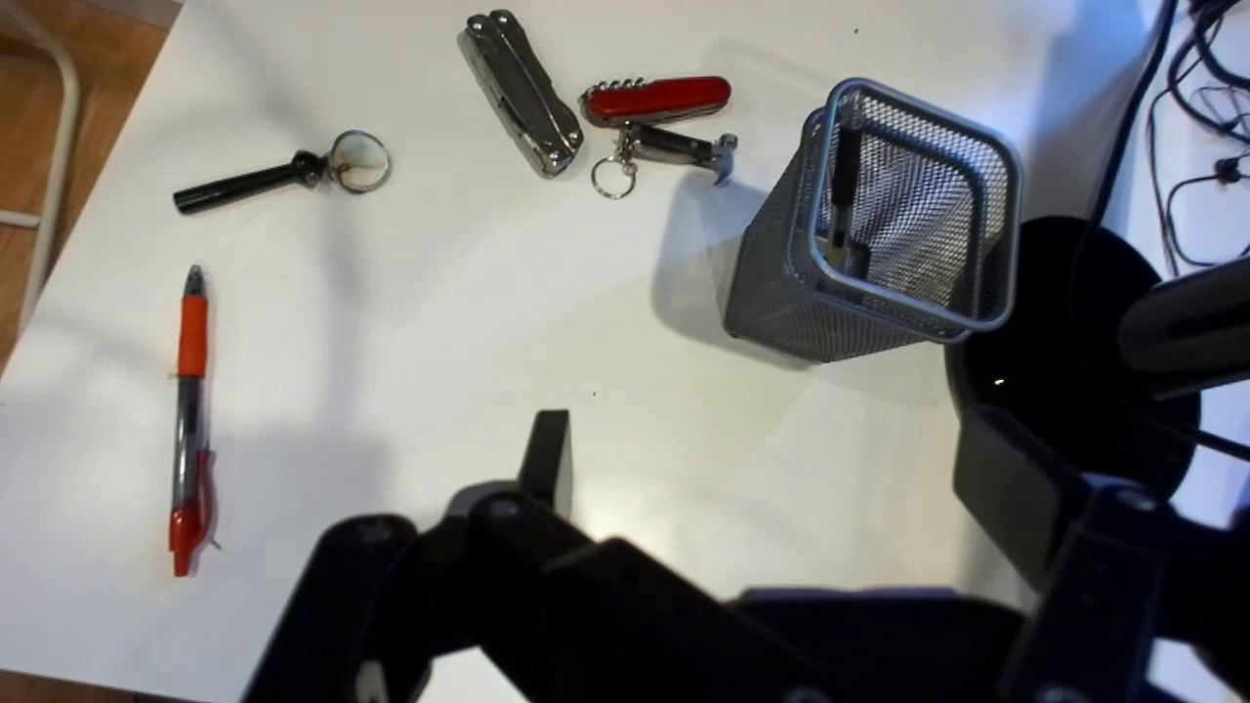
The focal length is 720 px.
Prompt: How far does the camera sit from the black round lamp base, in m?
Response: ~0.445 m

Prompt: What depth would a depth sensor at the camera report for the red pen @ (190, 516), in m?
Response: ~0.318 m

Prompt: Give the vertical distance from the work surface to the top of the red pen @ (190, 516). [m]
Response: ~0.017 m

